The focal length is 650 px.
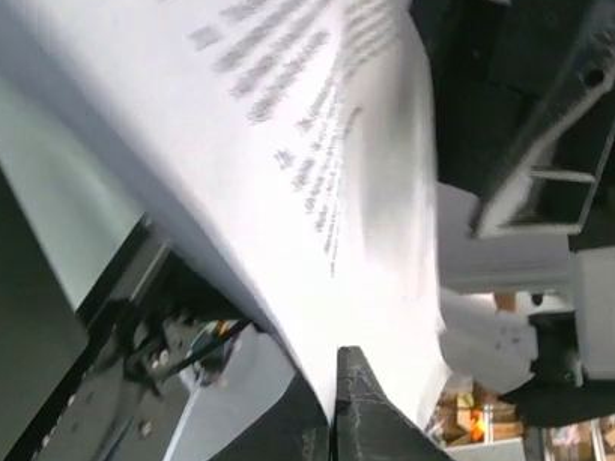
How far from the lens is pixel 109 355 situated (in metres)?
0.470

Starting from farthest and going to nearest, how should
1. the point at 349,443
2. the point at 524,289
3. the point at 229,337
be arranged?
the point at 524,289 > the point at 229,337 > the point at 349,443

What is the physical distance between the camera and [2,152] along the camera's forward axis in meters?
0.395

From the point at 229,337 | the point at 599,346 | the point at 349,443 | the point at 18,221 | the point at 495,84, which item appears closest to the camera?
the point at 349,443

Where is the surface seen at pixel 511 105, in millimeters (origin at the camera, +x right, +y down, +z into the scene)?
(91, -55, 285)

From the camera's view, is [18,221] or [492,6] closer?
[492,6]

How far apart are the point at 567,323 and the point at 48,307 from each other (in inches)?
16.42

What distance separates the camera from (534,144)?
23.7cm

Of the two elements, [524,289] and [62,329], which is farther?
[524,289]

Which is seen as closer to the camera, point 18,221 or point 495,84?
point 495,84

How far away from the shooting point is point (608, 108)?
0.857ft

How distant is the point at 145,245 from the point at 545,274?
1.790ft

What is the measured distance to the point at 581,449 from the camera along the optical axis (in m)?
4.278

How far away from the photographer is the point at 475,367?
0.555 m

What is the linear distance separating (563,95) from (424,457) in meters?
0.204

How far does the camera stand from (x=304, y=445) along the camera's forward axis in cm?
8.3

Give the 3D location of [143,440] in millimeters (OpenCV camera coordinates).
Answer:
(-125, 162, 494)

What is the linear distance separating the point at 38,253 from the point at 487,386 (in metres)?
0.385

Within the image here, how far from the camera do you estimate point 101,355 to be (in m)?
0.462

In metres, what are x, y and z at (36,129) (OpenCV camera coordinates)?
(-0.172, -0.064, 0.426)

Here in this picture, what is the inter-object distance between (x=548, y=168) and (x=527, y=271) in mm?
632

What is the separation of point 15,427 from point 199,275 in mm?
214

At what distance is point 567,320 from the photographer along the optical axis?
0.556m
